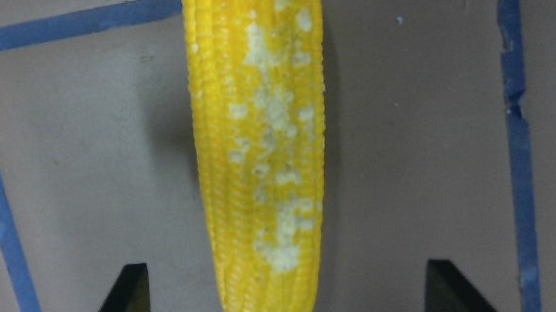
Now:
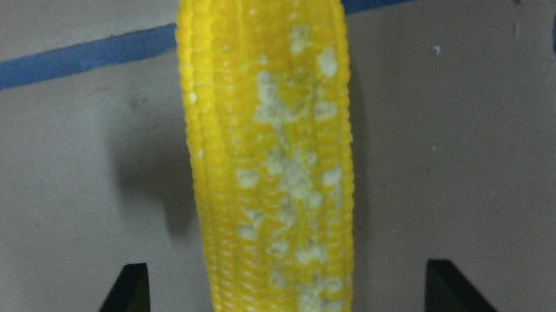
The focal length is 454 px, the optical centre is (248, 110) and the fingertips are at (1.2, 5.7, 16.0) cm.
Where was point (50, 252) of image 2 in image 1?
[67, 187]
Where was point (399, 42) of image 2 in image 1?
[368, 13]
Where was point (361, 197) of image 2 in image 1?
[334, 144]
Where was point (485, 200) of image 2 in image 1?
[438, 151]
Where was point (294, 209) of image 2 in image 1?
[275, 138]
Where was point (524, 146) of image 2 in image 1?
[472, 104]
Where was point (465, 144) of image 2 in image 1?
[422, 101]
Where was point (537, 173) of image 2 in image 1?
[484, 128]
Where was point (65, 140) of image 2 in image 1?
[83, 89]
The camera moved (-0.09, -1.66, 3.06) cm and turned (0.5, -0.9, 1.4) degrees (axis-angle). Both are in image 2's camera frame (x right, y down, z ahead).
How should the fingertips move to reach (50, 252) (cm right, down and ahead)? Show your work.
Match in image 1: (67, 187)
Lens distortion: small
Corrected for the turn = (67, 187) rotated by (-0.5, 0.9, -1.4) degrees = (77, 195)
Disparity in y = 195 - 252 = -57 px
Pixels from centre = 195 - 110 = 85 px
Depth = (focal length × move down - pixels from centre × move ahead) / disparity = (454 × (-1.66) - 85 × 3.06) / (-57) = (-753.64 - 260.1) / (-57) = -1013.74 / (-57) = 17.8 cm
Right of the camera = (x - centre x) × depth / focal length = (50 - 248) × 17.8 / 454 = -7.8 cm
Down from the camera = (y - centre y) × depth / focal length = (252 - 110) × 17.8 / 454 = 5.6 cm
From the fingertips = (right, down, depth) - fingertips = (-7.8, 5.6, 17.8) - (1.2, 5.7, 16.0) = (-9.0, -0.1, 1.8) cm
Between the fingers? no
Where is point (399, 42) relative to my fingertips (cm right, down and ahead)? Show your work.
Match in image 1: (368, 13)
Lens distortion: small
Corrected for the turn = (368, 13) rotated by (-0.5, 0.9, -1.4) degrees = (373, 14)
Disparity in y = 14 - 42 = -28 px
Pixels from centre = 14 - 110 = -96 px
Depth = (focal length × move down - pixels from centre × move ahead) / disparity = (454 × (-1.66) - (-96) × 3.06) / (-28) = (-753.64 - (-293.76)) / (-28) = -459.88 / (-28) = 16.4 cm
Right of the camera = (x - centre x) × depth / focal length = (399 - 248) × 16.4 / 454 = 5.5 cm
Down from the camera = (y - centre y) × depth / focal length = (42 - 110) × 16.4 / 454 = -2.5 cm
From the fingertips = (right, down, depth) - fingertips = (5.5, -2.5, 16.4) - (1.2, 5.7, 16.0) = (4.3, -8.2, 0.4) cm
Between the fingers? no
